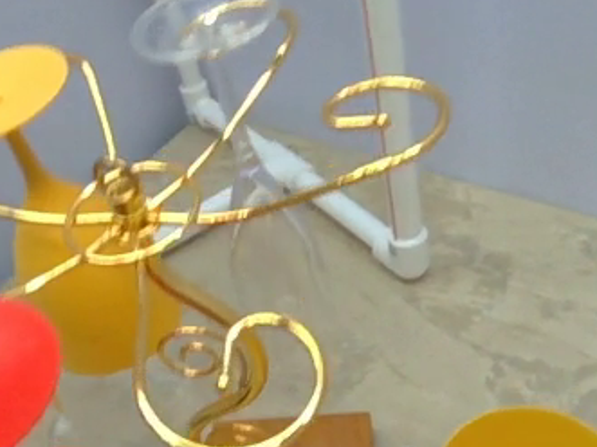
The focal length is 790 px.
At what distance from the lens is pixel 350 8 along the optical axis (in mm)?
746

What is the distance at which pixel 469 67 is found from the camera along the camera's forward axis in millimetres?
714

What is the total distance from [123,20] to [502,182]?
1.428 ft

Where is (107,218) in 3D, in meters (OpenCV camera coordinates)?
(-0.078, -0.002, 0.315)

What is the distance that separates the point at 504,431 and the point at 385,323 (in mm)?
270

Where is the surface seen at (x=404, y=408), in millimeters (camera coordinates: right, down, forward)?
(80, 142, 597)

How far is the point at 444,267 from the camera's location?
0.704 m

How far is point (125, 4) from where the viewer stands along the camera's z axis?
0.860 meters

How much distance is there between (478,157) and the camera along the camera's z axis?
2.506 ft

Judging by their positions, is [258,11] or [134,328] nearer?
[258,11]

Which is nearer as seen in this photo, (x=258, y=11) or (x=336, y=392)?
(x=258, y=11)

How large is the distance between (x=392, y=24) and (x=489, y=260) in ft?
0.822

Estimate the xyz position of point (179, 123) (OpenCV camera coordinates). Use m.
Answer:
(-0.148, -0.121, 0.968)

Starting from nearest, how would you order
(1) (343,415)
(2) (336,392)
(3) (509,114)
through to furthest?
(1) (343,415), (2) (336,392), (3) (509,114)

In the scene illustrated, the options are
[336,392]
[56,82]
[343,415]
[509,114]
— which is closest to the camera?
[56,82]

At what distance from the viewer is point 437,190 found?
2.578 feet

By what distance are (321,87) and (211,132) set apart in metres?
0.163

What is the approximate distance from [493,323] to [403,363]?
0.081 metres

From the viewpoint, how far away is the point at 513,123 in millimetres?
719

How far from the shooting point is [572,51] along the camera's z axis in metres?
0.648

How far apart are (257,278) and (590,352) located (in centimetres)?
29.0

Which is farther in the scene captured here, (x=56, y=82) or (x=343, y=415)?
(x=343, y=415)

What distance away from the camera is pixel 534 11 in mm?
647
